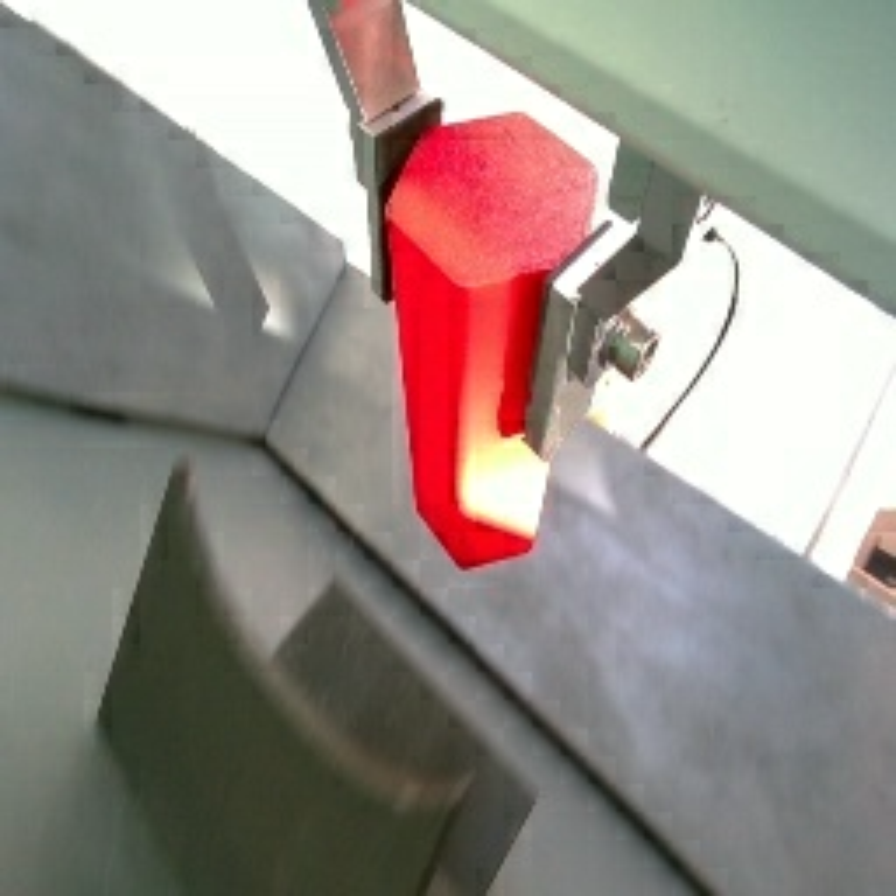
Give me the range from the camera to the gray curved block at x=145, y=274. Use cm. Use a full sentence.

The z-distance from the camera to the gray curved block at x=145, y=274 is 40.3cm.

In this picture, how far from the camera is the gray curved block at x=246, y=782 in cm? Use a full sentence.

The image puts the gray curved block at x=246, y=782 at a depth of 14.8cm.

